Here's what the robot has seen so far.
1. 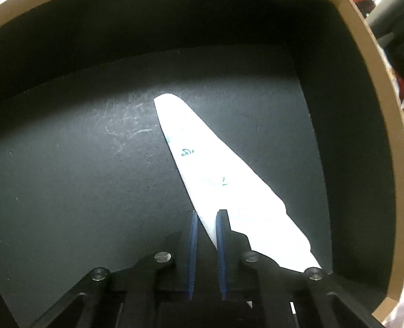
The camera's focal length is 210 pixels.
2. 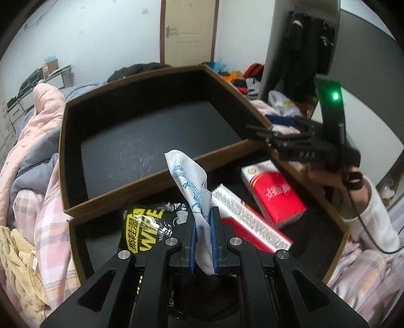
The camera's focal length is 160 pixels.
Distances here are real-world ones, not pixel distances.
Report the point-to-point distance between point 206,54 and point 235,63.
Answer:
22.1 inches
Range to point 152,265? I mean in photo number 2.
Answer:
2.4 inches
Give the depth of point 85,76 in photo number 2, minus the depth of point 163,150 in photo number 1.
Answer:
40.5 inches
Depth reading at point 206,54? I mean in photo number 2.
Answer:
76.3 inches
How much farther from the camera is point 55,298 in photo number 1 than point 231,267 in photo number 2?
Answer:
2.7 inches
